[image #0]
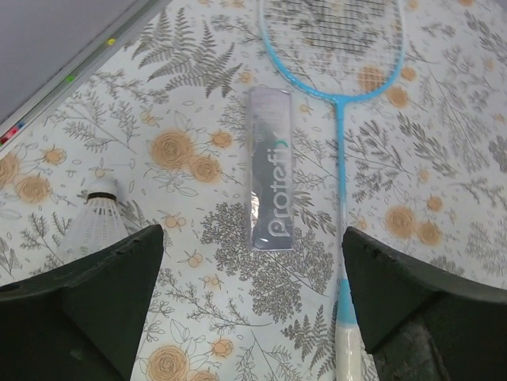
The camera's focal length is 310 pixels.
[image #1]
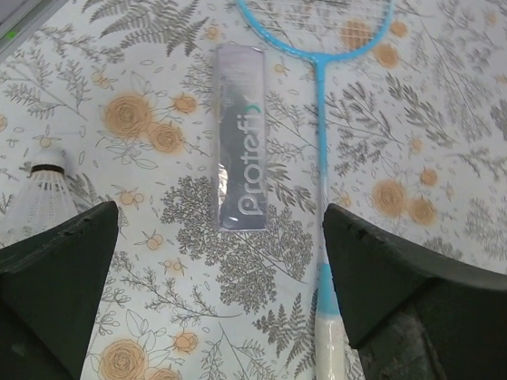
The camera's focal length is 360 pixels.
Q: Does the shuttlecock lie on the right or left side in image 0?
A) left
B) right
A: A
